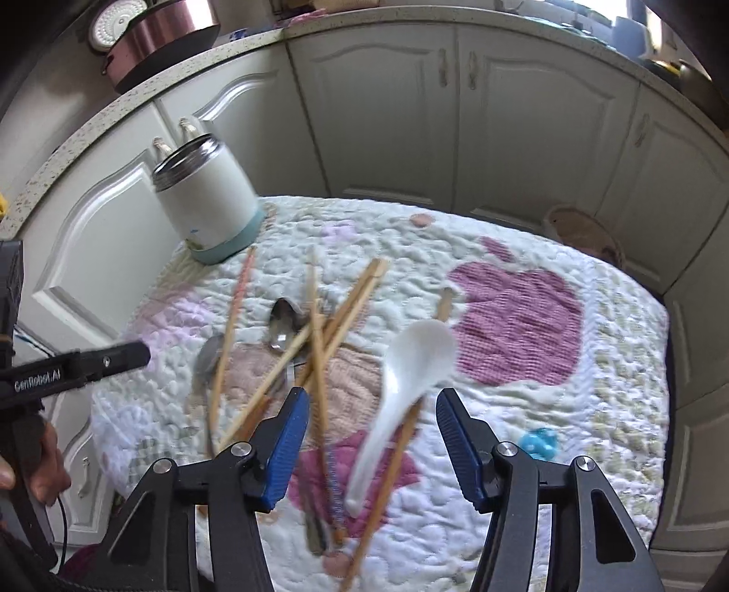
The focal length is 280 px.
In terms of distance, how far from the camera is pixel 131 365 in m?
0.134

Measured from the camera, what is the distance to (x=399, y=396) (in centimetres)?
18.4

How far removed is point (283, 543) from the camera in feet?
0.470

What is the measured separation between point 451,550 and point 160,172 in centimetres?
41.1

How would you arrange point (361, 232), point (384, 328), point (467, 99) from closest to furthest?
1. point (384, 328)
2. point (361, 232)
3. point (467, 99)

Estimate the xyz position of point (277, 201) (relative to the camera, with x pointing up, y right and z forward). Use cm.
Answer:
(15.5, -11.4, 32.3)

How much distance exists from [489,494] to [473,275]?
0.636 feet

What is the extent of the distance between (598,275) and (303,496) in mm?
323

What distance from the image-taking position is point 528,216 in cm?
72.7

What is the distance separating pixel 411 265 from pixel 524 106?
24.33 inches

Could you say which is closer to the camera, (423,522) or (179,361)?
(423,522)

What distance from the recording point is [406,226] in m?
0.258

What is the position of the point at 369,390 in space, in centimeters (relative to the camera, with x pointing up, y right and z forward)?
(-4.7, 0.2, 19.3)

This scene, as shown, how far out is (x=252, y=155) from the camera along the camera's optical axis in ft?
1.884

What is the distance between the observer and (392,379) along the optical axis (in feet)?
0.630

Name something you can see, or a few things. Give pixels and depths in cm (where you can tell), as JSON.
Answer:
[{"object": "white ceramic spoon", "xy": [414, 359], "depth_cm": 19.6}, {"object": "canister", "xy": [210, 195], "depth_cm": 22.4}, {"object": "rice cooker", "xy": [154, 32]}, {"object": "cloth", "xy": [546, 410], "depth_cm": 16.3}]

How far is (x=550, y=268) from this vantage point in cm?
21.4

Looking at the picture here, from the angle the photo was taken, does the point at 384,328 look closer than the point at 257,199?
Yes
